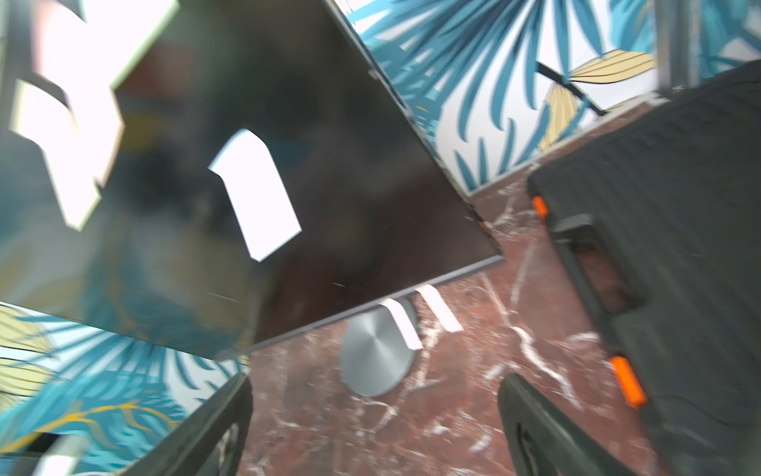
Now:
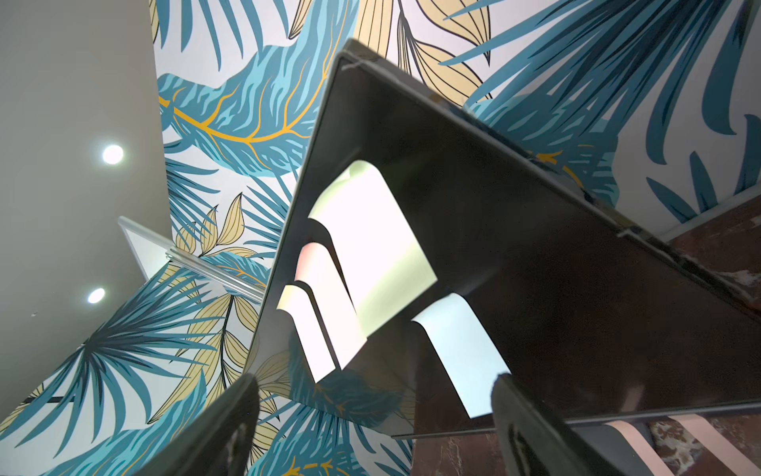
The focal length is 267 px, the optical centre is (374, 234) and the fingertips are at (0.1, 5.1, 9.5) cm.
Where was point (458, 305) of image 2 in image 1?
[252, 145]
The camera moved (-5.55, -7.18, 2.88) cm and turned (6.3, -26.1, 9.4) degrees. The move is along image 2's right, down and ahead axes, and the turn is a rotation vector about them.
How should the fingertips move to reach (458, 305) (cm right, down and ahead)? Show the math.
Match in image 1: (252, 145)
Lens distortion: small, but non-square pixels can throw off triangulation
Depth by eye ≈ 17.9 cm
Right of the camera ≈ 5.7 cm
Down from the camera ≈ 4.5 cm
From the fingertips = (right, down, depth) − fingertips = (5.7, 4.5, 17.9) − (0.1, 5.1, 9.5) = (5.6, -0.6, 8.4) cm
If I closed now, would that point be between the fingertips? no
